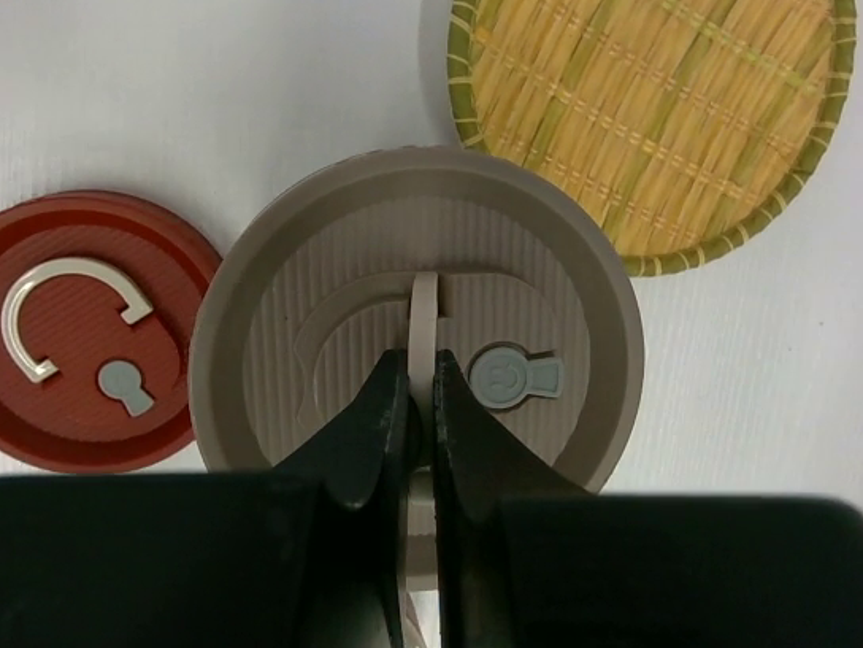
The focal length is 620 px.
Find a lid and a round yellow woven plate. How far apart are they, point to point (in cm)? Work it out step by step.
Lid: at (305, 305), depth: about 15.1 cm
Round yellow woven plate: at (651, 53), depth: about 26.1 cm
Gap in the image plane: about 16.4 cm
Depth gap = 26.1 - 15.1 = 11.0 cm
Distance = sqrt(gap in the image plane^2 + depth gap^2) = sqrt(16.4^2 + 11.0^2) = 19.7 cm
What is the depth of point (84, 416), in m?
0.25
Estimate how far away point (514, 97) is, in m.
0.25
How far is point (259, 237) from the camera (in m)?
0.15
